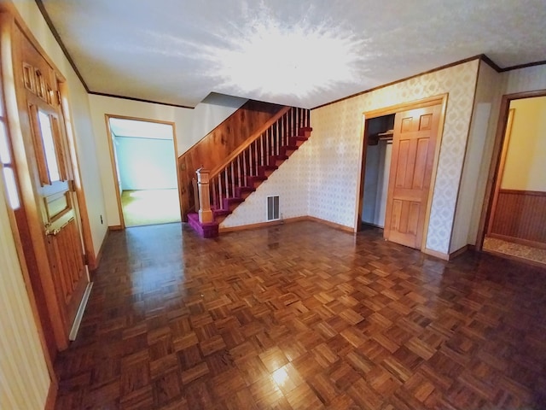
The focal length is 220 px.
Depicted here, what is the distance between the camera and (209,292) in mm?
2180

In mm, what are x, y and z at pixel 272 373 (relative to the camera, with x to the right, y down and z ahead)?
(-3, 1028, 1339)

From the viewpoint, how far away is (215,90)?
3529 millimetres

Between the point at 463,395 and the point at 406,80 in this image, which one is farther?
the point at 406,80

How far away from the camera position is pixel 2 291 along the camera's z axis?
0.91 m

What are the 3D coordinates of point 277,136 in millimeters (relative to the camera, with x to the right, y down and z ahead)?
(98, -1432, 4578)

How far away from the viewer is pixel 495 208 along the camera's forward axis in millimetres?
3637

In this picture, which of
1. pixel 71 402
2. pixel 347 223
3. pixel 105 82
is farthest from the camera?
pixel 347 223

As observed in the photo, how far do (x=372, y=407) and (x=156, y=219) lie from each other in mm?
4983

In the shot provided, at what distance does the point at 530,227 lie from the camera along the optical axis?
10.9 feet

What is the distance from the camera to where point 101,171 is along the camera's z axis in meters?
3.84

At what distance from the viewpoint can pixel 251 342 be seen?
5.19 ft

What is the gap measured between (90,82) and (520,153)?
6.57 m

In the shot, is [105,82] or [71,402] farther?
[105,82]

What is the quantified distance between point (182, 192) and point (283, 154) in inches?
90.1

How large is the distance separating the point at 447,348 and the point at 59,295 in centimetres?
273

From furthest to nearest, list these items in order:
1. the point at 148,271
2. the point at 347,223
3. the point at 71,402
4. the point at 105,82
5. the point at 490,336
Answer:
the point at 347,223
the point at 105,82
the point at 148,271
the point at 490,336
the point at 71,402

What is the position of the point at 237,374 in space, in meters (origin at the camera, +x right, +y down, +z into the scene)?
(-0.22, 1.03, 1.33)

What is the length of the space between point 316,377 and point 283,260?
161 cm

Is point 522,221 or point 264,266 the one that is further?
point 522,221

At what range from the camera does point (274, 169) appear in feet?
14.4

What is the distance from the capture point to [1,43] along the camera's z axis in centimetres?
120

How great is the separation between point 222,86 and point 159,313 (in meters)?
3.12
